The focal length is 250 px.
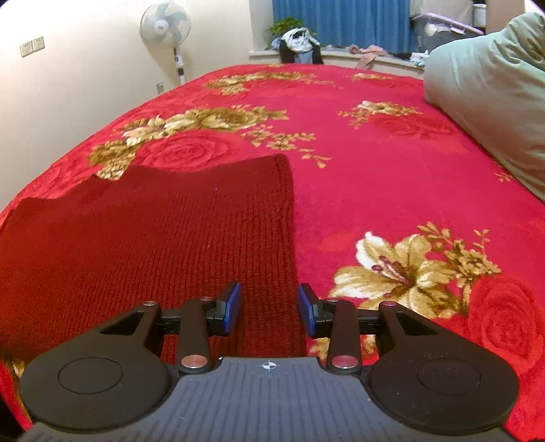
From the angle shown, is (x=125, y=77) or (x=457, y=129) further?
(x=125, y=77)

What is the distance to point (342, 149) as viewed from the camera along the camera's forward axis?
42.3cm

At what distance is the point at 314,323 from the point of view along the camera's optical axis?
0.089 meters

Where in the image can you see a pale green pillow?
(487, 88)

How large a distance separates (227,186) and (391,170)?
0.271 metres

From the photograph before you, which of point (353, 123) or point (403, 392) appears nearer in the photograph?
point (403, 392)

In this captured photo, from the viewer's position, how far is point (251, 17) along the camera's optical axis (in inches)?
59.58

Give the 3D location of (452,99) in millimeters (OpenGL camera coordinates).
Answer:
(537, 377, -533)

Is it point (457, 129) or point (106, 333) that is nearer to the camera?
point (106, 333)

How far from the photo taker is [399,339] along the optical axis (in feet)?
0.203

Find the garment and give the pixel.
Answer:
[153,231]

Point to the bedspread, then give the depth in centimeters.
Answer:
(374,163), 38.6 centimeters

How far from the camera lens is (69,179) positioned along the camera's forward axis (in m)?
0.444

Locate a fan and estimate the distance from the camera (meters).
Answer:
(166, 24), 1.342 meters

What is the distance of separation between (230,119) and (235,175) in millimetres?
374

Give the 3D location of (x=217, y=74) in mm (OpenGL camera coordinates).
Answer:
(-278, 811, -1159)

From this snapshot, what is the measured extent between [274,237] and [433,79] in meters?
0.857

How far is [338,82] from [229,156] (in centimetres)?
73.6

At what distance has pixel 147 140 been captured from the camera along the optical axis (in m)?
0.536

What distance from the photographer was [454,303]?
0.192 m

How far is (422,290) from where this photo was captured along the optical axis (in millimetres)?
209
